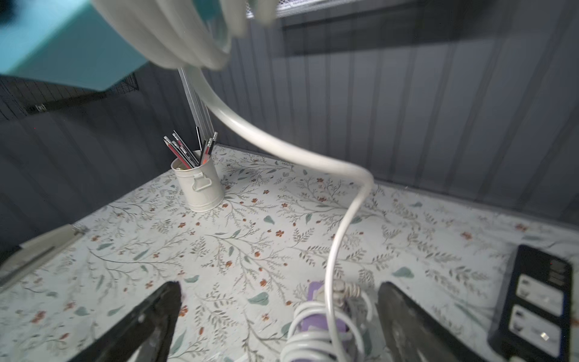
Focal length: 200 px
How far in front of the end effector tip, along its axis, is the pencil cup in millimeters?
338mm
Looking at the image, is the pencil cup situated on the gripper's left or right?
left
